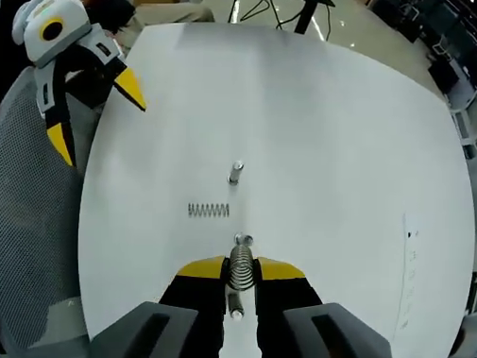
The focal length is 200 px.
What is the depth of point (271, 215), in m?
0.262
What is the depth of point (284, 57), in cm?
36.2
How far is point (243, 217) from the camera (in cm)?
25.7
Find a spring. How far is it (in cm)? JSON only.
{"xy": [196, 210], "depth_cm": 25.3}
